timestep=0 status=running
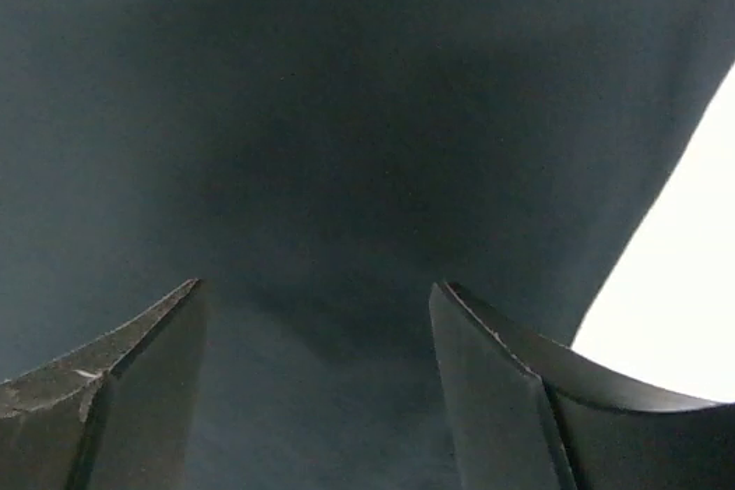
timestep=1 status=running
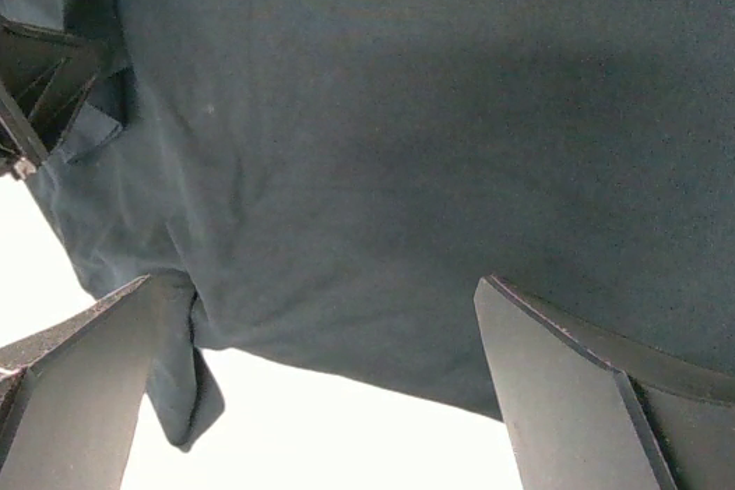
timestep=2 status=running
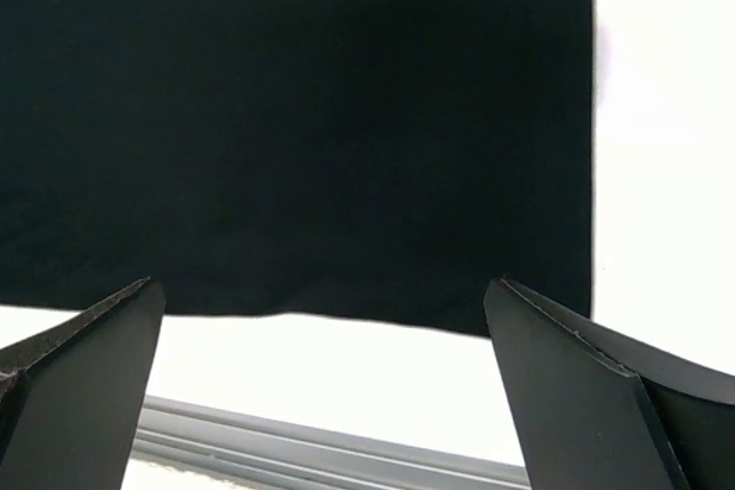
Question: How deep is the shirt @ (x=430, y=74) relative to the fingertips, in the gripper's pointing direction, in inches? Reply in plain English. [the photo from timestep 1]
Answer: Approx. 4.2 inches.

